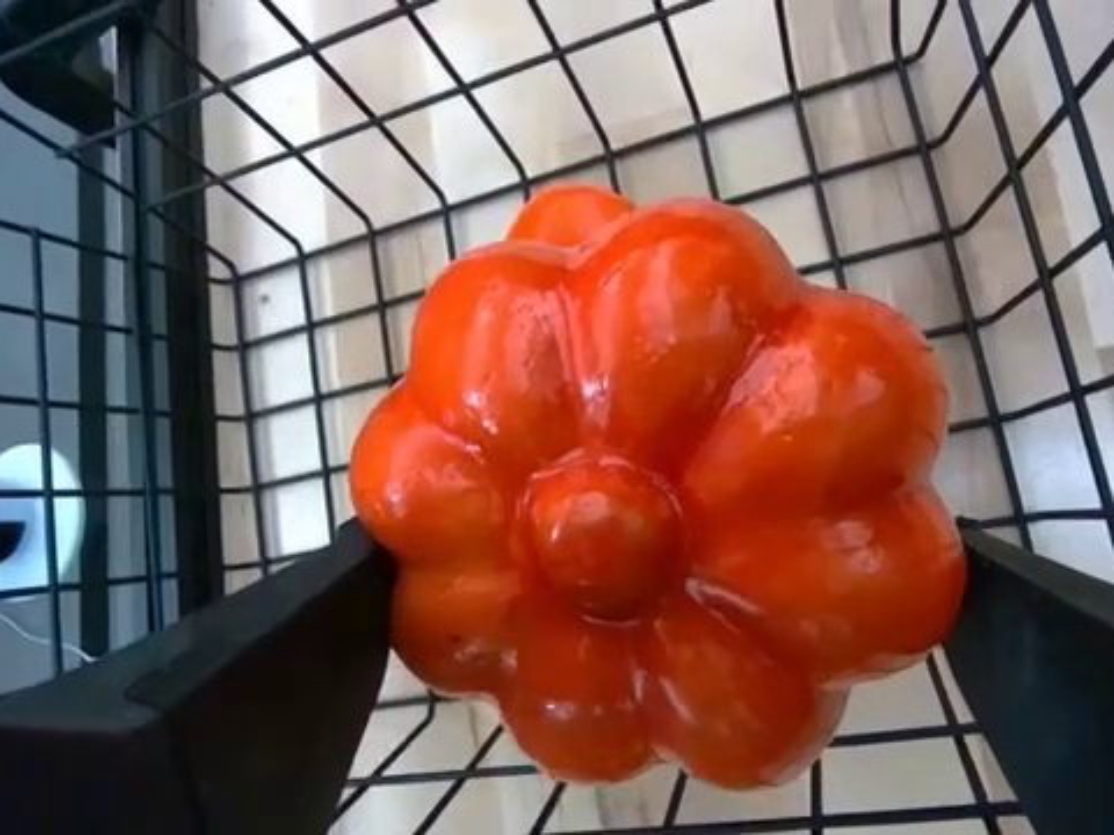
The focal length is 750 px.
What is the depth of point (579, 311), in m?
0.09
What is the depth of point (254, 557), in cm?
25.3
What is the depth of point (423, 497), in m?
0.09
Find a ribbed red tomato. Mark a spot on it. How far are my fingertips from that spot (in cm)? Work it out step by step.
Where the fingertips would meet: at (668, 556), depth ≈ 11.0 cm
Ribbed red tomato: at (650, 476), depth ≈ 8.6 cm
Forward = object depth - fingertip depth = 8.6 - 11.0 = -2.4 cm
Right of the fingertips ≈ -0.4 cm
Down from the fingertips ≈ -1.3 cm
Straight-line distance = √(forward² + right² + down²) = √((-2.4)² + (-0.4)² + (-1.3)²) = 2.8 cm
